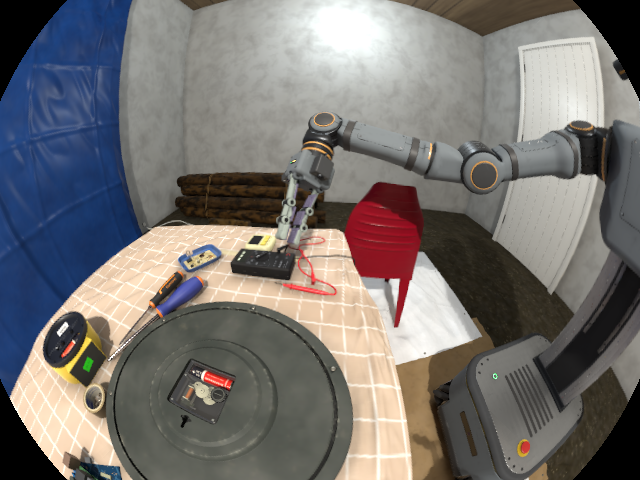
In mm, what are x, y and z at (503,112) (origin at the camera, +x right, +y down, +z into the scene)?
(1942, -1349, 1316)

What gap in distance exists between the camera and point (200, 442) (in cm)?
9.8

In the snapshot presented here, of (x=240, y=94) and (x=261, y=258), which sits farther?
(x=240, y=94)

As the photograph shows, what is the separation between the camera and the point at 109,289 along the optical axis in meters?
0.270

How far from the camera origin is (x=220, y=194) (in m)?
1.644

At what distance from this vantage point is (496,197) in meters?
1.668

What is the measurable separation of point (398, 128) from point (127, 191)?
8.066 ft

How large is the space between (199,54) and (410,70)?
7.354 ft

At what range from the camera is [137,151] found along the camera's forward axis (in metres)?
1.180

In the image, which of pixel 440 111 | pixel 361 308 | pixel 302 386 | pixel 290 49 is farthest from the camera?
pixel 440 111

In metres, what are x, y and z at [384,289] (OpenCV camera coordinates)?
(0.329, 0.252, 1.018)

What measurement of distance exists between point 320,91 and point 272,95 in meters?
0.469

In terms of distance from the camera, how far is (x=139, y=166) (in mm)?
1246

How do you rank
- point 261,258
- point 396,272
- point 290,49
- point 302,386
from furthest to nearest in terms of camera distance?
point 290,49
point 396,272
point 261,258
point 302,386

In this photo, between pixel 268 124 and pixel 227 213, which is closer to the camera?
pixel 227 213

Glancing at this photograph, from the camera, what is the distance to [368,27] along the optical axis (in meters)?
1.292

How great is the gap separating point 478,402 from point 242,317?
0.546 metres

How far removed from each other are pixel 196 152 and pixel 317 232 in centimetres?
215.8

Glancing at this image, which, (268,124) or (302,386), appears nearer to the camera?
(302,386)

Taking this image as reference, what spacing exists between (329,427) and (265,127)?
7.228 feet

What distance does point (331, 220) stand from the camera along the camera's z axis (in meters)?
1.768

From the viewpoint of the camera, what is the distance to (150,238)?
18.44 inches

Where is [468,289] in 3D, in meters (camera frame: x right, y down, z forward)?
(0.876, 0.292, 1.002)
